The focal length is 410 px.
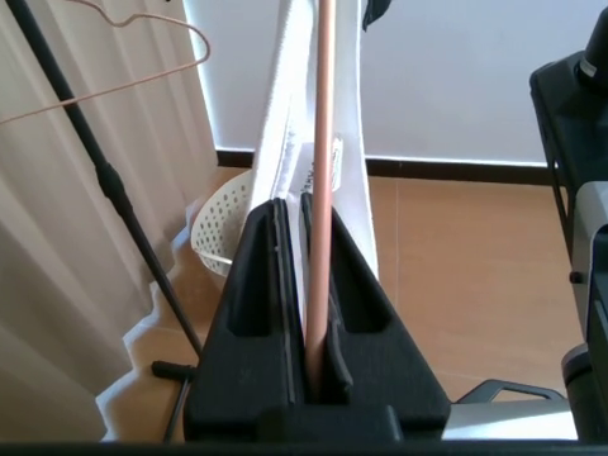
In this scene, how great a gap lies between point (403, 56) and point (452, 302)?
0.790 meters

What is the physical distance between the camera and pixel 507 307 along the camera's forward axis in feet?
4.301

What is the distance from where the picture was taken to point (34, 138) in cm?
73.2

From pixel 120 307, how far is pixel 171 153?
1.719 feet

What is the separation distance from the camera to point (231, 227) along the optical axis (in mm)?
1351

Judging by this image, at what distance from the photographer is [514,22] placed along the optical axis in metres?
1.227

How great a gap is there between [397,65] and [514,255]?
0.736 metres

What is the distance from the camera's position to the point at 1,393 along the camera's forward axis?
0.750 m

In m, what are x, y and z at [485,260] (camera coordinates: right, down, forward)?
(0.597, 0.106, 1.433)

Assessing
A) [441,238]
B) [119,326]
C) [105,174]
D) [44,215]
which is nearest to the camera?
[105,174]

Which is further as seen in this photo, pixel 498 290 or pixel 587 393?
pixel 498 290

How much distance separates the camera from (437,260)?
144.7 cm

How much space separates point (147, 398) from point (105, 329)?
256 millimetres

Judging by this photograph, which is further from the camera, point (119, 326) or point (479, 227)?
point (479, 227)

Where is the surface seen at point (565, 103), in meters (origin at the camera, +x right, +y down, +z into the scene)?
(0.282, -0.136, 0.476)

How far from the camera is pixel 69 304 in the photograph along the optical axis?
910mm

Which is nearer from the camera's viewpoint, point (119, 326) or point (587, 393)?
point (587, 393)

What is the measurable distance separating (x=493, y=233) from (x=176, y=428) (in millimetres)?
1208

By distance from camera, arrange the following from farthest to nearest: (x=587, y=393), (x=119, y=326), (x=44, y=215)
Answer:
(x=119, y=326) > (x=44, y=215) > (x=587, y=393)

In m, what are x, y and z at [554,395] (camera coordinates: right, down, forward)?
(0.551, 0.373, 0.971)

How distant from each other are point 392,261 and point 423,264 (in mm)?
103

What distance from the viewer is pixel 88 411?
105.6cm

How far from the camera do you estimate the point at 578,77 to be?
48.6cm
